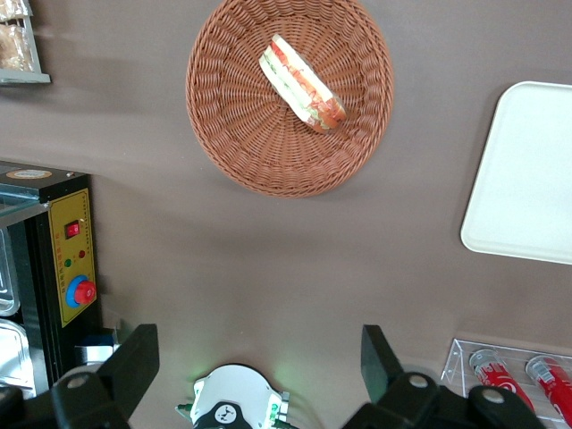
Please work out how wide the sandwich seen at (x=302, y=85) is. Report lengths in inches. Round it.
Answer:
2 inches
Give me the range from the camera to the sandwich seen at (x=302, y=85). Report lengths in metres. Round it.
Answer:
0.42 metres
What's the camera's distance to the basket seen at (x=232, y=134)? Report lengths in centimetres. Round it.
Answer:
56 centimetres
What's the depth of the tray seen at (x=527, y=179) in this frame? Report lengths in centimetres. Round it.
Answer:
53 centimetres
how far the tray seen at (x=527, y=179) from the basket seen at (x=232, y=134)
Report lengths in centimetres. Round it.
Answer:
47 centimetres
